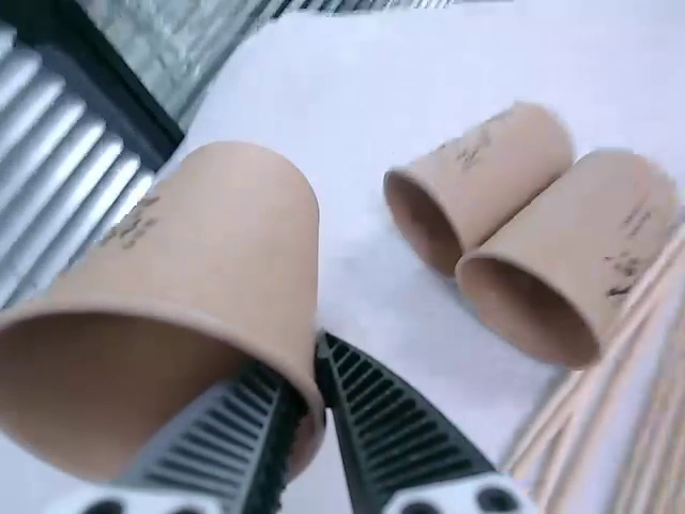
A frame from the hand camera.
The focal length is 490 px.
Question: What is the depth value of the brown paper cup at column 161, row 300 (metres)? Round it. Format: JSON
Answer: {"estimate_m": 0.09}

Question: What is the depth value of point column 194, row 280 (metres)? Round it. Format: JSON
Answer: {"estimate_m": 0.10}

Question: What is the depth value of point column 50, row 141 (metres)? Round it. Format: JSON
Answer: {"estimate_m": 0.35}

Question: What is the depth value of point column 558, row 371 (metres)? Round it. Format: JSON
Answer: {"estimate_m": 0.22}

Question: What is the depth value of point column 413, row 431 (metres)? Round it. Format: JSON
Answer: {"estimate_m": 0.10}

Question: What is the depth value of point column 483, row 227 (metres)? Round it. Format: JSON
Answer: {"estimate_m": 0.21}

